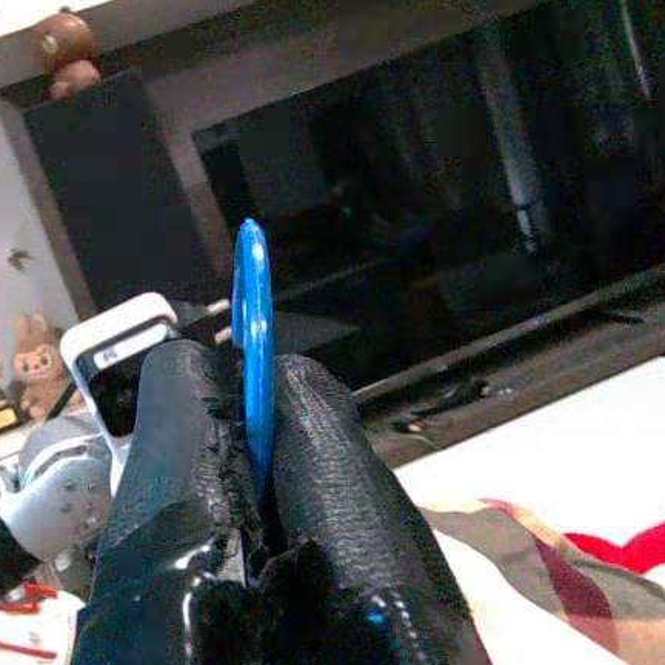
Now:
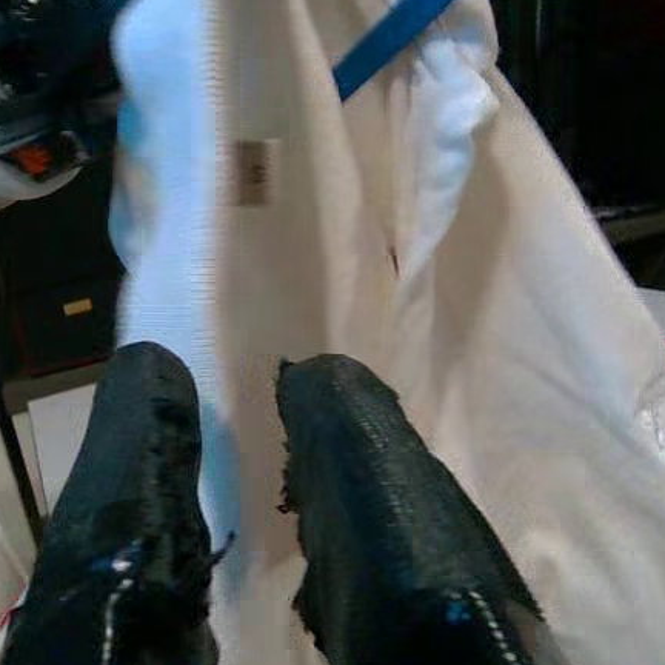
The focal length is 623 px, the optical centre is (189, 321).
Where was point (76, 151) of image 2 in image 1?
hidden
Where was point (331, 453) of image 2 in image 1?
on the gripper
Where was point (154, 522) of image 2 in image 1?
on the gripper
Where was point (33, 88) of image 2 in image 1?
hidden
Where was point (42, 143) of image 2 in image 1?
hidden
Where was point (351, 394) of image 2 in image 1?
on the gripper
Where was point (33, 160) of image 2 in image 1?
hidden
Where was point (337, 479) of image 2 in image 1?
on the gripper
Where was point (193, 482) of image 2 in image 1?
on the gripper
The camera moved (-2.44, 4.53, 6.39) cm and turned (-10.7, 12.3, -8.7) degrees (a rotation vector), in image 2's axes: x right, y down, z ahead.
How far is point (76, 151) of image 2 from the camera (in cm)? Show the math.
Same point in image 1: hidden, so can't triangulate
Estimated depth ≈ 19.2 cm
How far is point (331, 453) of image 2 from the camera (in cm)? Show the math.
Same point in image 1: it moves with the camera, so can't triangulate
Estimated depth ≈ 7.2 cm
